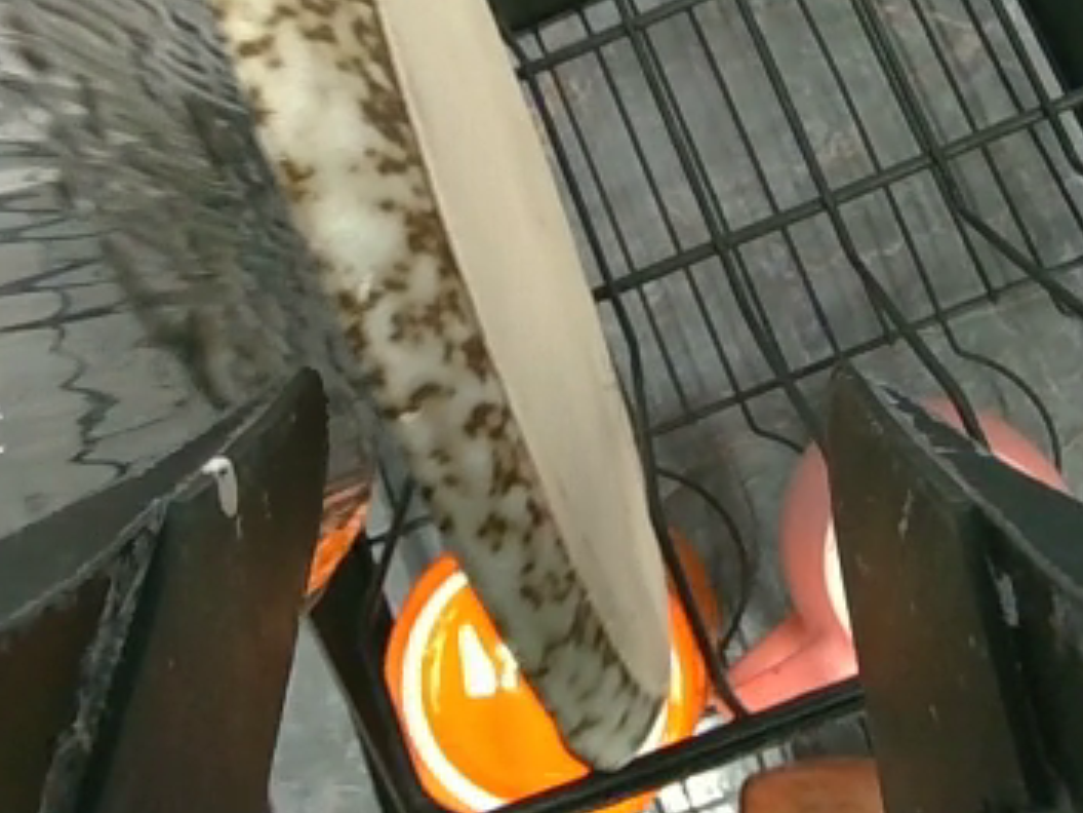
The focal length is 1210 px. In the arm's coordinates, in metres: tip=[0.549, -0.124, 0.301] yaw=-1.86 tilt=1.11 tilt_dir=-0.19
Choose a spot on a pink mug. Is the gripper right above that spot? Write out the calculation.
Pink mug: pixel (786, 660)
Going straight down, the gripper lands at: (572, 399)
Gap right in the picture ~ 0.017 m
Gap up in the picture ~ -0.053 m
Picture right, in the arm's axes = (cos(yaw), sin(yaw)) = (cos(-1.86), sin(-1.86)) = (-0.285, -0.958)
Picture up, in the arm's axes = (-sin(yaw), cos(yaw)) = (0.958, -0.285)
Move = gap right * picture right + gap up * picture up = 0.017 * (-0.285, -0.958) + (-0.053) * (0.958, -0.285) = (-0.056, -0.001) m
Target = tip + move = (0.549, -0.124) + (-0.056, -0.001) = (0.493, -0.125) m
Length of the move = sqrt((-0.056)**2 + (-0.001)**2) = 0.056 m
Lined up (within 0.02 m)? 0.056 >= 0.02, so no
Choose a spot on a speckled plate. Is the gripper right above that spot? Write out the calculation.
Speckled plate: pixel (355, 20)
Going straight down, the gripper lands at: (572, 399)
Gap right in the picture ~ -0.018 m
Gap up in the picture ~ 0.039 m
Picture right, in the arm's axes = (cos(yaw), sin(yaw)) = (cos(-1.86), sin(-1.86)) = (-0.285, -0.958)
Picture up, in the arm's axes = (-sin(yaw), cos(yaw)) = (0.958, -0.285)
Move = gap right * picture right + gap up * picture up = -0.018 * (-0.285, -0.958) + 0.039 * (0.958, -0.285) = (0.042, 0.006) m
Target = tip + move = (0.549, -0.124) + (0.042, 0.006) = (0.591, -0.118) m
Length of the move = sqrt(0.042**2 + 0.006**2) = 0.042 m
Lined up (within 0.02 m)? 0.042 >= 0.02, so no
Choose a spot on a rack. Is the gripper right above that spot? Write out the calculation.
Rack: pixel (881, 106)
Going straight down, the gripper lands at: (572, 399)
Gap right in the picture ~ 0.055 m
Gap up in the picture ~ 0.128 m
Picture right, in the arm's axes = (cos(yaw), sin(yaw)) = (cos(-1.86), sin(-1.86)) = (-0.285, -0.958)
Picture up, in the arm's axes = (-sin(yaw), cos(yaw)) = (0.958, -0.285)
Move = gap right * picture right + gap up * picture up = 0.055 * (-0.285, -0.958) + 0.128 * (0.958, -0.285) = (0.107, -0.089) m
Target = tip + move = (0.549, -0.124) + (0.107, -0.089) = (0.656, -0.213) m
Length of the move = sqrt(0.107**2 + (-0.089)**2) = 0.139 m
Lined up (within 0.02 m)? 0.139 >= 0.02, so no
